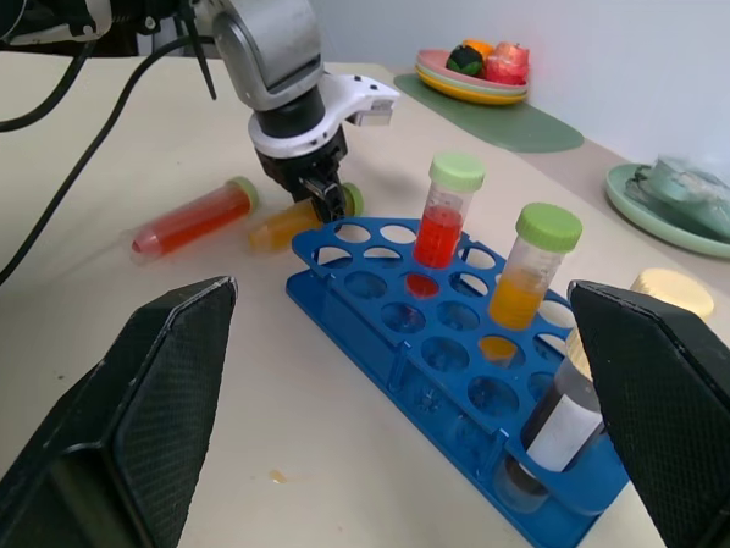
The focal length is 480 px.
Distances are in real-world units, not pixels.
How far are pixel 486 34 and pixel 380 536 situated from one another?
87.6 centimetres

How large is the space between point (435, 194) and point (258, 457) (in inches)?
7.31

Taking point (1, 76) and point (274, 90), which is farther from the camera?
point (1, 76)

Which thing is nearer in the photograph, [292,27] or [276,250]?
[292,27]

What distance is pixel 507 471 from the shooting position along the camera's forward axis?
0.807 feet

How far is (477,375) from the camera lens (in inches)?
10.27

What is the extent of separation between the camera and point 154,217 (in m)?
0.40

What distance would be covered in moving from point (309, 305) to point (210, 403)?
25.8 centimetres

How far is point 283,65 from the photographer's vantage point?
0.28 m

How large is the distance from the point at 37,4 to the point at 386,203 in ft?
1.04

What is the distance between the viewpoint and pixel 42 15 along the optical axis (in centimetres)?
22.2

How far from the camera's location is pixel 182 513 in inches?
2.82

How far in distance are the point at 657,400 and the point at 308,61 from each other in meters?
0.28

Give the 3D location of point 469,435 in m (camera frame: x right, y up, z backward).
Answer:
(0.058, -0.089, -0.267)

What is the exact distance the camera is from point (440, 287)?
1.041ft

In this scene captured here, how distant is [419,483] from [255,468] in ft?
0.28

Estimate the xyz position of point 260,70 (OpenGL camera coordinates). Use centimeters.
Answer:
(-6.1, 12.0, -27.9)

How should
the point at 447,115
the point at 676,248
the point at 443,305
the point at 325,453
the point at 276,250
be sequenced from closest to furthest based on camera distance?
the point at 325,453 < the point at 443,305 < the point at 276,250 < the point at 676,248 < the point at 447,115

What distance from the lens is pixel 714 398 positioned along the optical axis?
6.2cm

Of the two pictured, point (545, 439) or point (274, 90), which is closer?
point (545, 439)

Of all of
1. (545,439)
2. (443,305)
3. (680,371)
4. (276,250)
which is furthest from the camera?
(276,250)

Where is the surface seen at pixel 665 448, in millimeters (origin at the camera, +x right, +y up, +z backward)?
(44, -26, -71)

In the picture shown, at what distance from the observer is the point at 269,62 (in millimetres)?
277
